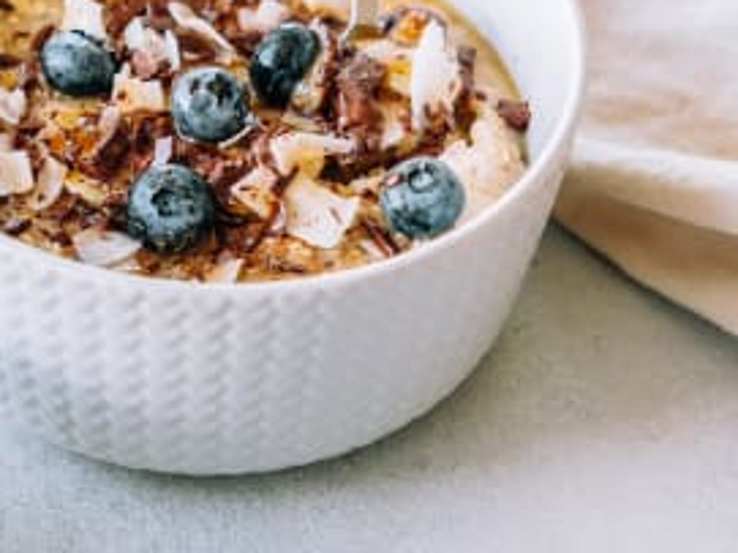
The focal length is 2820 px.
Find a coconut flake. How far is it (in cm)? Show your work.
Pixel: (434, 74)
Edge pixels: (420, 129), (437, 23)
Size in pixels = sqrt((437 - 420)^2 + (129 - 23)^2) = 107 px
Real size: about 2.0 cm
Depth = focal length * real size / size in pixels = 2820 * 2.0 / 107 = 52.7 cm
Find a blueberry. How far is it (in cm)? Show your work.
Pixel: (420, 197)
Edge pixels: (379, 202), (464, 192)
Size in pixels = sqrt((464 - 379)^2 + (202 - 192)^2) = 86 px
Real size: about 1.5 cm
Depth = focal length * real size / size in pixels = 2820 * 1.5 / 86 = 49.2 cm
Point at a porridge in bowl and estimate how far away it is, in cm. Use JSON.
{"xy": [211, 107], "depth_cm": 50.9}
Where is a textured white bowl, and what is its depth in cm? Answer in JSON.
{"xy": [191, 330], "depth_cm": 47.0}
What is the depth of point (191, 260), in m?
0.495
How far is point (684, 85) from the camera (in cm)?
57.5
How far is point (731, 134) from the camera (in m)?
0.565
